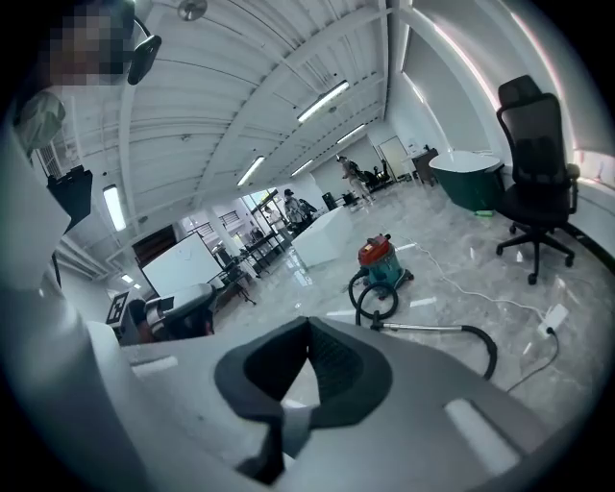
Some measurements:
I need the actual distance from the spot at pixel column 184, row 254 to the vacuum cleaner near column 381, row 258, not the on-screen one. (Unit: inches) Approximately 116.2in
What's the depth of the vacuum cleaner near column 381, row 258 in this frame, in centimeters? Approximately 105.9cm
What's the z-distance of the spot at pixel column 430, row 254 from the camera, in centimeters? Approximately 120.2cm
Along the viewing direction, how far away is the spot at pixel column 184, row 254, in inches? Approximately 82.3in
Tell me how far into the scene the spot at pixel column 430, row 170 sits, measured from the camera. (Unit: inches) Approximately 101.7in
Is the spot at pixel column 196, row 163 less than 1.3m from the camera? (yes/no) No
